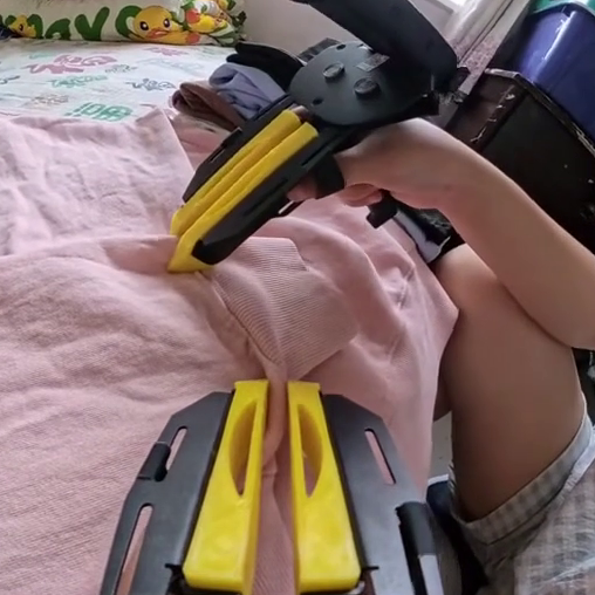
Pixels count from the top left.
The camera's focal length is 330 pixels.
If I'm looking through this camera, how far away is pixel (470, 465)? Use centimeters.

39.2 cm

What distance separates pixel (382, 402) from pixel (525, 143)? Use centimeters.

112.1 cm

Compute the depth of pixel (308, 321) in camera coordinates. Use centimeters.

22.8 cm

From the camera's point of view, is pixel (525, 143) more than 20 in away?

yes

